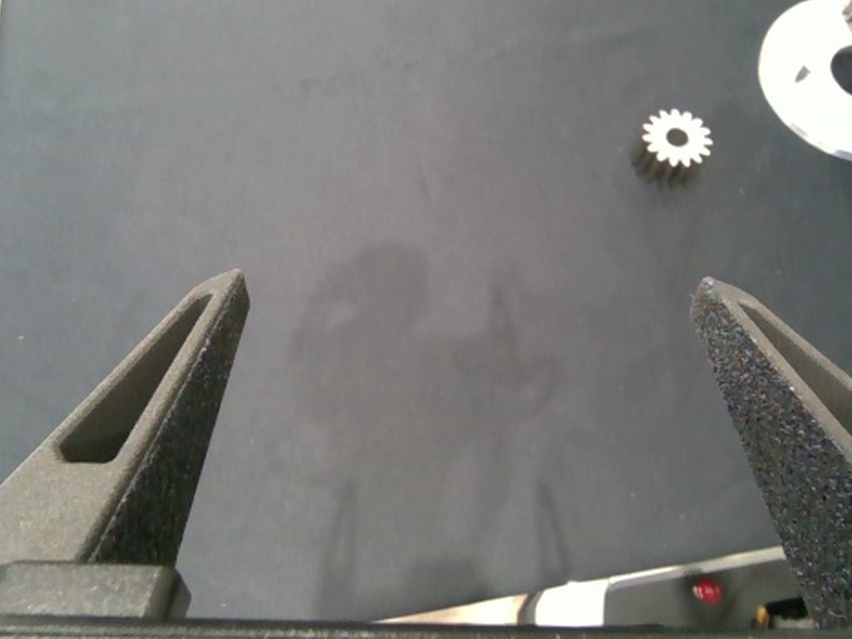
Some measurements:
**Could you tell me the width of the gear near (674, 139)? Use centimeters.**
Best guess: 3.7 cm.

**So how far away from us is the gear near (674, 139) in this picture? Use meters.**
Around 0.371 m.

